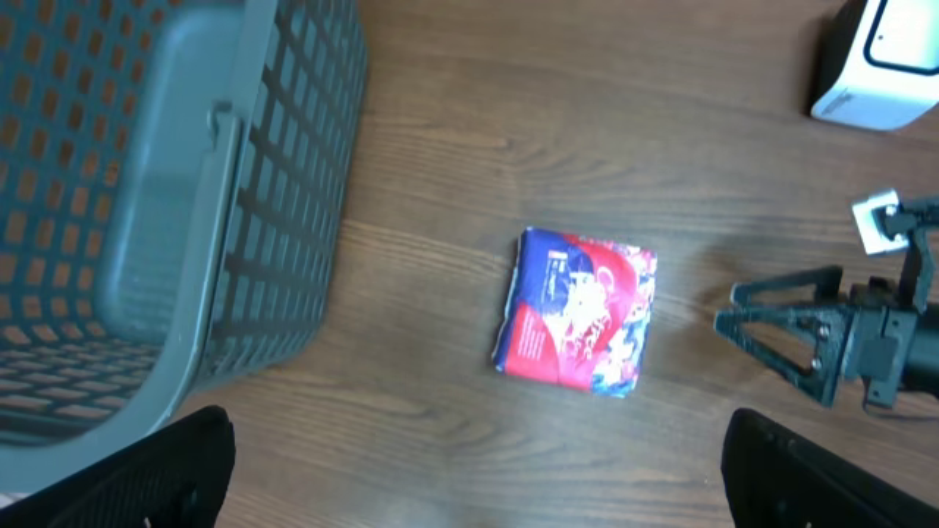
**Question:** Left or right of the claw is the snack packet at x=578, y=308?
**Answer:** right

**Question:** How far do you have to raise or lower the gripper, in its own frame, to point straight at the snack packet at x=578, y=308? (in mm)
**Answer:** 141 mm down

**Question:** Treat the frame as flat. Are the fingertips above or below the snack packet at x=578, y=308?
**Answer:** below

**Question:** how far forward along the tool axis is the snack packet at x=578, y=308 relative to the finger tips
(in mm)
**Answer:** 280 mm

